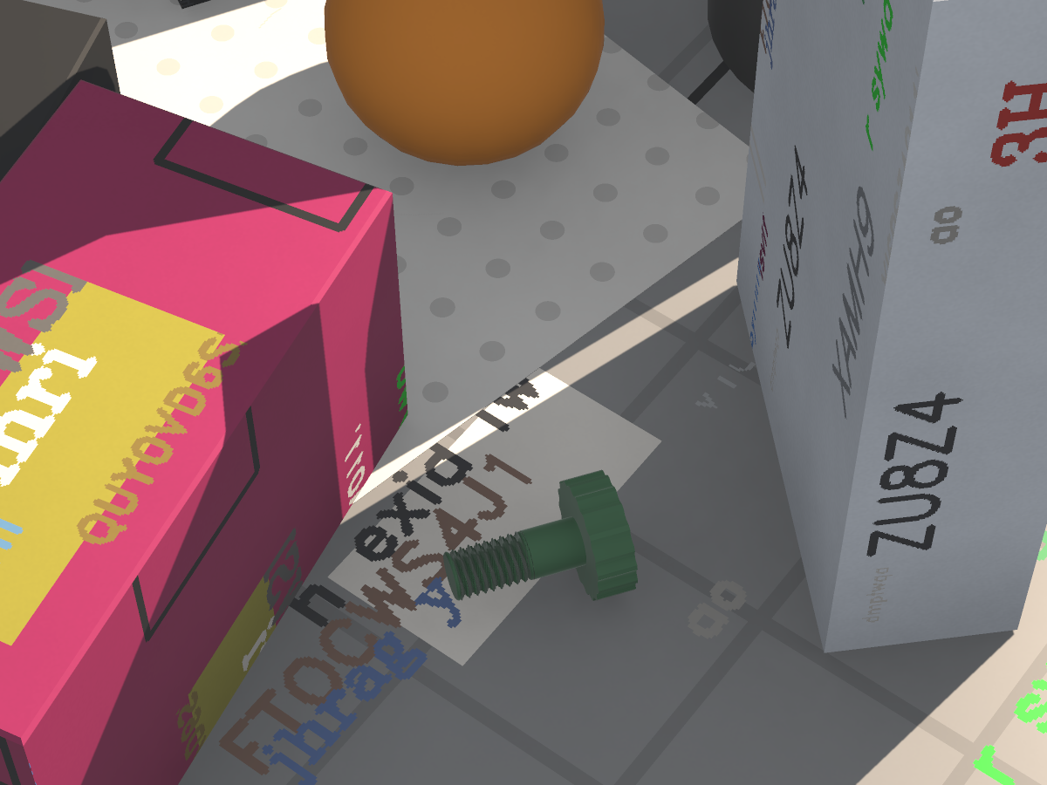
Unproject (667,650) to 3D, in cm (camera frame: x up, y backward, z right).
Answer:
(-4.9, -50.3, 2.8)

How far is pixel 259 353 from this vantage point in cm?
45.7

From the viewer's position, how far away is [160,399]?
451mm

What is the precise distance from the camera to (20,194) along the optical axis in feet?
1.572

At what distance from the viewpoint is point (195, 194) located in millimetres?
479

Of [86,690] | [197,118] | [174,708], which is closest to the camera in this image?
[86,690]

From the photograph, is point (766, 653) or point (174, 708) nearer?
point (174, 708)

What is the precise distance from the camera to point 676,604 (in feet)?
1.670

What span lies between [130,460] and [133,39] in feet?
0.598

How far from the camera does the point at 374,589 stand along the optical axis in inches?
20.14

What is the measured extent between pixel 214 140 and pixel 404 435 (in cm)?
7.9

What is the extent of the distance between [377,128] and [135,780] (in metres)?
0.160

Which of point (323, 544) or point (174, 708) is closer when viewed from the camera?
point (174, 708)

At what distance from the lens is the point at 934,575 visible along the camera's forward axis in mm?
484

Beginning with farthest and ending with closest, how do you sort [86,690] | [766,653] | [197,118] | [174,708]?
1. [197,118]
2. [766,653]
3. [174,708]
4. [86,690]

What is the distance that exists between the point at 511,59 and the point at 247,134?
7.5cm

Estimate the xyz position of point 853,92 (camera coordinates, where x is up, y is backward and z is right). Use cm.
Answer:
(4.8, -41.9, 5.3)

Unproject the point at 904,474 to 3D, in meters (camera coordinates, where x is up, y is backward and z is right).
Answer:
(-0.014, -0.456, 0.066)

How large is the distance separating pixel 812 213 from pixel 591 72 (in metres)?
0.106

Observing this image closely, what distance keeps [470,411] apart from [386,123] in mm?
64

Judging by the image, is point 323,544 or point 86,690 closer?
point 86,690

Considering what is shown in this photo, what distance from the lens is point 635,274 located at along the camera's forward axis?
558 mm

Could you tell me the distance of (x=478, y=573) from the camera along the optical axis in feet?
1.629
